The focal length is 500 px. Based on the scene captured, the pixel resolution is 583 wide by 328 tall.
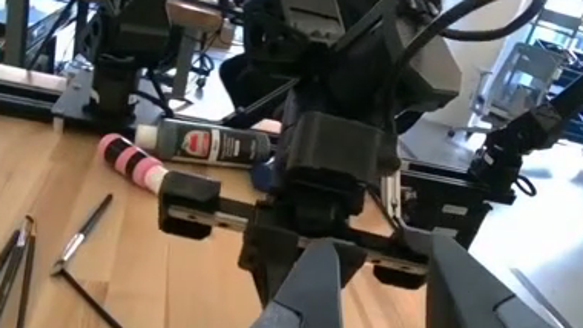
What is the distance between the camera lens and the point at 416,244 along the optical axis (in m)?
0.311

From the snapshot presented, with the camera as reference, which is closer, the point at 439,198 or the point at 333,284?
the point at 333,284

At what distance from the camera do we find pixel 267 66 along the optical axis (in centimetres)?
37.3

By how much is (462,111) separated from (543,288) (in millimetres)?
2124

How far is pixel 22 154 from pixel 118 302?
25.7 centimetres

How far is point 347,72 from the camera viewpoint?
32.6cm

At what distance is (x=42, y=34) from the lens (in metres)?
2.448

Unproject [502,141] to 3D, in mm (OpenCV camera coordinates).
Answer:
(342, -36, 784)

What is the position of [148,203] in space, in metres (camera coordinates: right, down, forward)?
(-0.147, 0.041, 0.523)

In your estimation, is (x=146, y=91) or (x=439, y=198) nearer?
(x=146, y=91)

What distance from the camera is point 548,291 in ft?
7.797

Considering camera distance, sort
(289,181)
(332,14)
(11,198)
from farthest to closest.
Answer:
(11,198) → (332,14) → (289,181)

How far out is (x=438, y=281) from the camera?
0.302 ft

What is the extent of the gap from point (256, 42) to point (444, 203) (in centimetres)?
51.3

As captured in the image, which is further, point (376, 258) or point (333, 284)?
point (376, 258)

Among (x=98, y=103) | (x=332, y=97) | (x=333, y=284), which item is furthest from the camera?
(x=98, y=103)

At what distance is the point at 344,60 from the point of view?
330mm

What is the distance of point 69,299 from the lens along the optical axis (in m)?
0.372

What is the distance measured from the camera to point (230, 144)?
0.632 metres

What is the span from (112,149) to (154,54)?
14.2 cm

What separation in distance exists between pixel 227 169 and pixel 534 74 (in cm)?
397.0

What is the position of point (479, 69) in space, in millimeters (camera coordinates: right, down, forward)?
(1586, -793, 4108)

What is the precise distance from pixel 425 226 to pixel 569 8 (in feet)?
13.987
